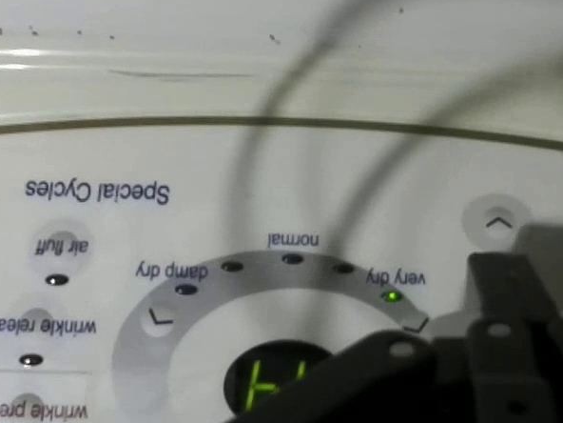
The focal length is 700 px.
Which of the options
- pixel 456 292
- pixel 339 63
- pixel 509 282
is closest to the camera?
pixel 509 282

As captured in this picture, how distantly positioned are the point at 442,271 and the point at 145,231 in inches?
3.44

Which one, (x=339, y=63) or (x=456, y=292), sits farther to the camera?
(x=339, y=63)

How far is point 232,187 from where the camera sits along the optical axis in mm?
211

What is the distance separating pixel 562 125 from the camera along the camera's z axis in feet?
0.682

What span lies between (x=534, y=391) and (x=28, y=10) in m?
0.191

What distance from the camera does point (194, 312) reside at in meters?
0.204

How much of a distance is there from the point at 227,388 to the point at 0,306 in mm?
68

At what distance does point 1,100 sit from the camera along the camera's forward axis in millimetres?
226

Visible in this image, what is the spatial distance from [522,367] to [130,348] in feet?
0.408

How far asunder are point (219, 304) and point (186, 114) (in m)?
0.059

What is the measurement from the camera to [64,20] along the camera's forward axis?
0.739 feet

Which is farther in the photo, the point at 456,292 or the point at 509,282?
the point at 456,292

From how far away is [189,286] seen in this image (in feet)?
0.673

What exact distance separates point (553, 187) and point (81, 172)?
141 mm

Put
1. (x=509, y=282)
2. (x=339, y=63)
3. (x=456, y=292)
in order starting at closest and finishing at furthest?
(x=509, y=282), (x=456, y=292), (x=339, y=63)

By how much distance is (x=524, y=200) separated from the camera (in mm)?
202

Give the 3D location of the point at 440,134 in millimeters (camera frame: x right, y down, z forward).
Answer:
(49, -24, 210)

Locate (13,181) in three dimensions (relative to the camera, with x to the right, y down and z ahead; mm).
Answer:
(-77, -9, 217)

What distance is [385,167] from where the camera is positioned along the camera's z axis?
209mm

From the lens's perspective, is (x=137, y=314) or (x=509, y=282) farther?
(x=137, y=314)

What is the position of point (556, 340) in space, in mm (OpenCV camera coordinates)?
(49, 23, 119)

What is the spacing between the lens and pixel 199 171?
0.700 ft
